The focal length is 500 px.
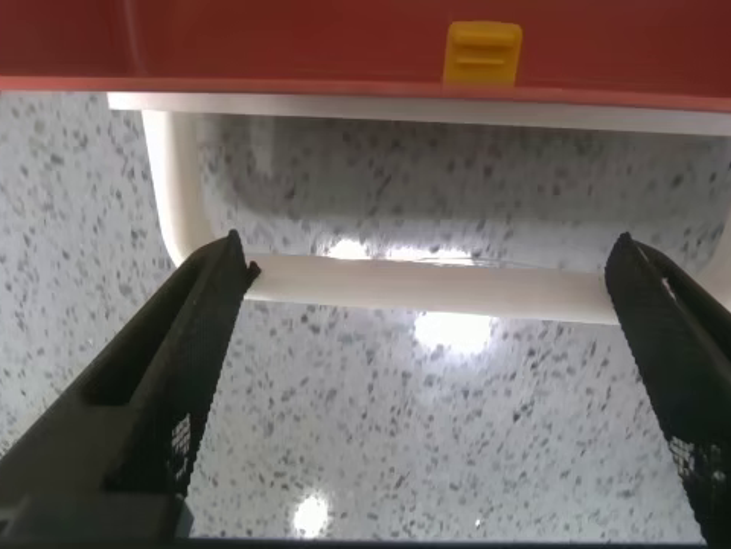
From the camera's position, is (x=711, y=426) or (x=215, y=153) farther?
(x=215, y=153)

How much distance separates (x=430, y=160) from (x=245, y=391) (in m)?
0.111

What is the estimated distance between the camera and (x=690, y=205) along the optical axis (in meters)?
0.148

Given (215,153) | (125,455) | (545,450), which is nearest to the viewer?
(125,455)

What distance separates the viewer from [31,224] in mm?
174

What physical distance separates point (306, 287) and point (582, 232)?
3.49 inches

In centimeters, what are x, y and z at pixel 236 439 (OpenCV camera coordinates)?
(-5.2, 6.7, 20.1)

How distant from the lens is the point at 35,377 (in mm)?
200

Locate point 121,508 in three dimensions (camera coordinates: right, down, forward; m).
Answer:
(-0.029, 0.028, 0.059)

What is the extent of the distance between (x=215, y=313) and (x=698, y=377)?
0.300 feet

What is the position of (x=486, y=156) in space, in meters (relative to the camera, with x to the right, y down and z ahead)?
(0.037, -0.036, 0.149)

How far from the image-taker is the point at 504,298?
12.9 cm

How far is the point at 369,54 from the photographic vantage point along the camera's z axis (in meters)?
0.141

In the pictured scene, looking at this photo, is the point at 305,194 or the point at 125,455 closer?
the point at 125,455

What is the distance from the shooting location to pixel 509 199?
6.03 inches

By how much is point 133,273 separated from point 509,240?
0.130 metres

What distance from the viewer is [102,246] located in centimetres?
17.4

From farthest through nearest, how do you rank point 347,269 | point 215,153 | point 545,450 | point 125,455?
point 545,450, point 215,153, point 347,269, point 125,455

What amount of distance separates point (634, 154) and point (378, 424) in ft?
0.424

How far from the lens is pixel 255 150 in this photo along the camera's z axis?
15.6cm

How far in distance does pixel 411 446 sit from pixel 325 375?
0.149ft

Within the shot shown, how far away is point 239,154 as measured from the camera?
0.157m

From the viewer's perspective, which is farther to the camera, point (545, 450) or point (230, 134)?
point (545, 450)
